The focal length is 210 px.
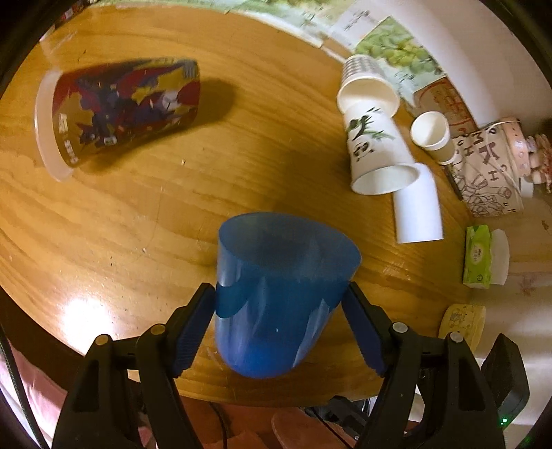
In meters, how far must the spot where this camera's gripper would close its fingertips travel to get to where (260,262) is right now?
0.059

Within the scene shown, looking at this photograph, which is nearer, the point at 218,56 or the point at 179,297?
the point at 179,297

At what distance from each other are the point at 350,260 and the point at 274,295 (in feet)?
0.137

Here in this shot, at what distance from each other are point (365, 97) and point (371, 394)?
0.372 meters

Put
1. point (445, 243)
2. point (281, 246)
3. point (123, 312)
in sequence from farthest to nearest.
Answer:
point (445, 243) > point (123, 312) > point (281, 246)

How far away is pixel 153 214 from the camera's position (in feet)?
0.463

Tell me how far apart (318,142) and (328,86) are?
3.79 inches

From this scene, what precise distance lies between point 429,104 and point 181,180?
0.490m

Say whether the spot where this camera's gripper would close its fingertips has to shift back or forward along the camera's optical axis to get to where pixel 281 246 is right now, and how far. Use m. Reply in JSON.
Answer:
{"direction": "back", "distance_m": 0.041}

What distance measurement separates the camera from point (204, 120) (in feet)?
0.526

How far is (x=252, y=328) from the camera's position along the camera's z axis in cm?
8.7

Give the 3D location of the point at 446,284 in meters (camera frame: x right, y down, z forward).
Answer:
(0.315, 0.100, 0.291)

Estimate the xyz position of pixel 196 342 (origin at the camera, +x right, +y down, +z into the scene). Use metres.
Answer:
(-0.036, 0.050, 0.081)

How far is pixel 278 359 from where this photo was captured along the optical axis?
100mm

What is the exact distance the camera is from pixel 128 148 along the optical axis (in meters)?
0.134

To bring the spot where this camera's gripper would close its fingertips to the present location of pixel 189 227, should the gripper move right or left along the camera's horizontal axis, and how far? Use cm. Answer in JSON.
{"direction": "left", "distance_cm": 6.6}

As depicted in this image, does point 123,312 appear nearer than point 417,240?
Yes

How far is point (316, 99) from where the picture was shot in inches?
8.17

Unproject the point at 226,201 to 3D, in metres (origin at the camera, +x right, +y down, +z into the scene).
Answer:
(-0.040, -0.023, 0.163)

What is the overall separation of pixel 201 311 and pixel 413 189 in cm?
22.7

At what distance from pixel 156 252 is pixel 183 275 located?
0.027 meters

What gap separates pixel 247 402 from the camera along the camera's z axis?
151 mm

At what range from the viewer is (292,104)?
7.67 inches

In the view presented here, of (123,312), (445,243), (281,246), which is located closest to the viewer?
(281,246)

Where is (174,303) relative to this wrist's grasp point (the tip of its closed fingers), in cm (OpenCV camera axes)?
(-7.8, 2.0, 1.1)

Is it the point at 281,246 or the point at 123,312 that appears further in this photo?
the point at 123,312

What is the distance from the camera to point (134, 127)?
0.338ft
